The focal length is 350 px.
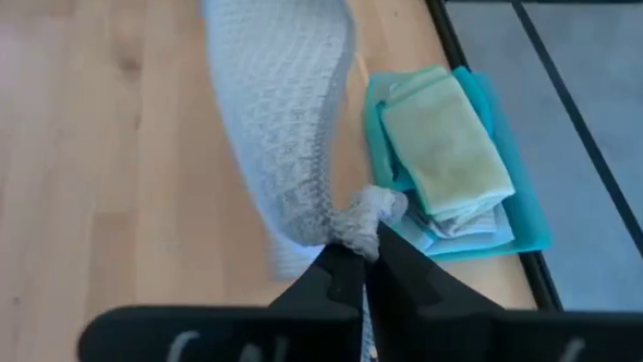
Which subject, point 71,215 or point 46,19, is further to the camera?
point 46,19

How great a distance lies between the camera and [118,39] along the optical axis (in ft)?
1.68

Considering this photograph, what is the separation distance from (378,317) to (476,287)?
425mm

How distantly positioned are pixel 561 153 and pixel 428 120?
1.43 metres

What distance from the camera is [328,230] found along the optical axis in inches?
3.73

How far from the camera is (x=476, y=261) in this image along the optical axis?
46.3cm

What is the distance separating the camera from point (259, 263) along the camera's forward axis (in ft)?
1.38

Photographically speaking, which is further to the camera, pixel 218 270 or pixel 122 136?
pixel 122 136

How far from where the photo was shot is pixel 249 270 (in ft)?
1.36

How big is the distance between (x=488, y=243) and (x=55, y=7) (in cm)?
69.1

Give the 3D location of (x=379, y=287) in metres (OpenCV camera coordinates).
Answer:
(0.013, 0.024, 0.079)

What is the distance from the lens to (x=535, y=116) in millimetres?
1596

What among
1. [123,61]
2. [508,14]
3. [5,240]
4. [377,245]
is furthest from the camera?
[508,14]

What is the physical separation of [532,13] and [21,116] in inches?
88.39

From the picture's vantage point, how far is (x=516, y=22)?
1833mm

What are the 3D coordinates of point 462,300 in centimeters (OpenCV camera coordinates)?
(2.5, 2.1, 6.1)

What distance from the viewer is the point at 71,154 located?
1.432 feet
